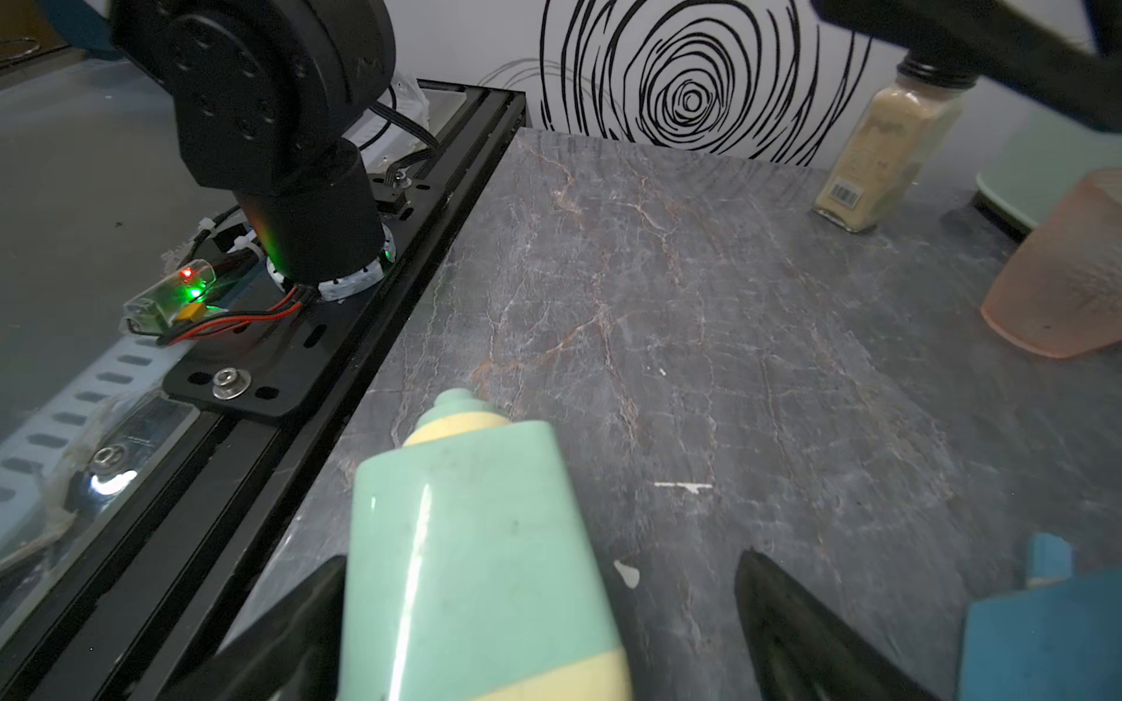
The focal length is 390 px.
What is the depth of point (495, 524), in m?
0.08
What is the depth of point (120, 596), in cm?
13.9
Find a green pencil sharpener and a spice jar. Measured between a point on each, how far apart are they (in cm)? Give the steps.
Green pencil sharpener: pixel (474, 547), depth ≈ 8.1 cm
Spice jar: pixel (880, 153), depth ≈ 27.0 cm
Gap in the image plane ≈ 29.5 cm
Depth gap = 27.0 − 8.1 = 18.9 cm
Straight-line distance = √(gap in the image plane² + depth gap²) = √(29.5² + 18.9²) = 35.0 cm
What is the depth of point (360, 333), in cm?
21.5
